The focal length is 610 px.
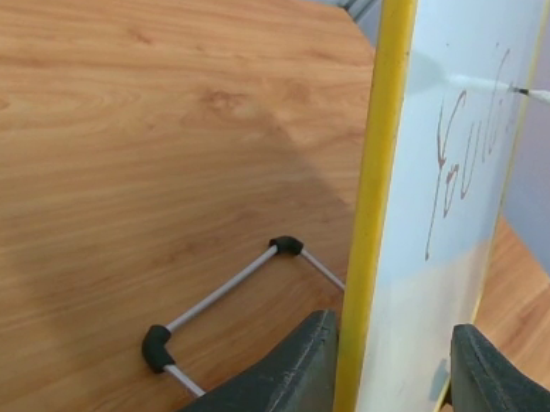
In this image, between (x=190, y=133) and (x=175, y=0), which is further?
(x=175, y=0)

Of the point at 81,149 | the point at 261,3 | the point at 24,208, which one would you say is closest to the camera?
the point at 24,208

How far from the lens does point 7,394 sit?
10.26 inches

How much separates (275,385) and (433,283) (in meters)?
0.130

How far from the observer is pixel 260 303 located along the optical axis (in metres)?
0.378

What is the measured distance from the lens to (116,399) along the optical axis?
0.284 metres

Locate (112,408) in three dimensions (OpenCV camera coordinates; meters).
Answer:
(-0.070, 0.090, 0.280)

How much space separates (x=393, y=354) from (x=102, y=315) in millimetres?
174

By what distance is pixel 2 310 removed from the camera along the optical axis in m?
0.282

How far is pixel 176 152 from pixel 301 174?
0.375ft

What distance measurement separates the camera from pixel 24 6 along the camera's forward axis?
42.0 centimetres

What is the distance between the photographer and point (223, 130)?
470 millimetres

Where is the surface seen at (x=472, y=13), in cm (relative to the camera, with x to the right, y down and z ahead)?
(5.5, -5.4, 16.7)

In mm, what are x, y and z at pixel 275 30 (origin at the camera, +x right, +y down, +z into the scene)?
(4, -175, 638)

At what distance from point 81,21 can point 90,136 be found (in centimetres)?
10.6

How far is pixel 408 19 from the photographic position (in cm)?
12.0

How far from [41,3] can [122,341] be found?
243 millimetres

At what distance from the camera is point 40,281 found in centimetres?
30.2

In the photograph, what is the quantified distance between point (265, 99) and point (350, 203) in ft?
0.372

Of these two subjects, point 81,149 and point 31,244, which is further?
point 81,149

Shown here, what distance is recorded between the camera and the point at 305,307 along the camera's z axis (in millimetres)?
399

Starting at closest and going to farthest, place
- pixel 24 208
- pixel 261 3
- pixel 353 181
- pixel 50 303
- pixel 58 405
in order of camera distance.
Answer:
pixel 58 405 < pixel 50 303 < pixel 24 208 < pixel 353 181 < pixel 261 3

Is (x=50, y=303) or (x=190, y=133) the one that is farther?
(x=190, y=133)
